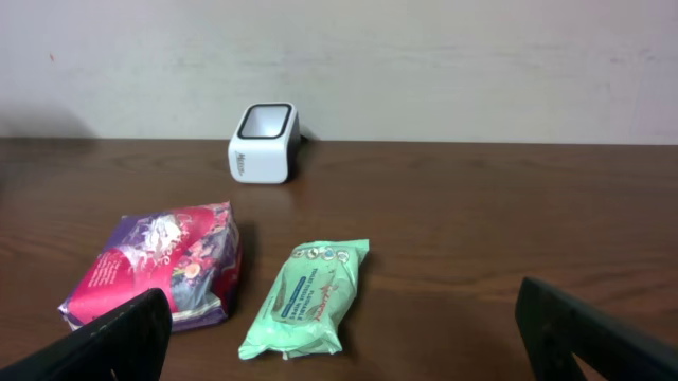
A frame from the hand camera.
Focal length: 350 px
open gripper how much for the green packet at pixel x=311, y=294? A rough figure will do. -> 6 cm
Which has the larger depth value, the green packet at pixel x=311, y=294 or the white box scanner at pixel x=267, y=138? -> the white box scanner
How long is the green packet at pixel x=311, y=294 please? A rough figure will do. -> 11 cm
